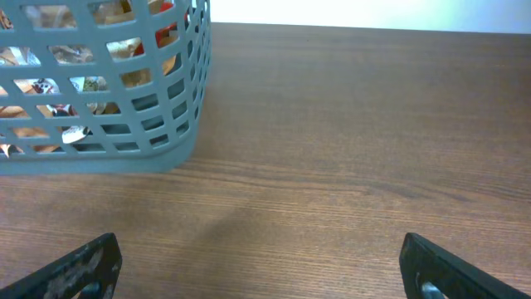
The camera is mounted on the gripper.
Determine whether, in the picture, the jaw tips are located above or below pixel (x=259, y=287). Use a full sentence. The jaw tips appear above pixel (x=259, y=287) in the picture.
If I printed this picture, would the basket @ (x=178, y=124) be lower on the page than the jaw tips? No.
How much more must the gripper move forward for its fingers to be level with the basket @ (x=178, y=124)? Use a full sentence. Measured along the approach axis, the fingertips are short of the basket @ (x=178, y=124) by 168 millimetres.
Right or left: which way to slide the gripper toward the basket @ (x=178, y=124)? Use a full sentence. To reach the basket @ (x=178, y=124), the hand has to go left.
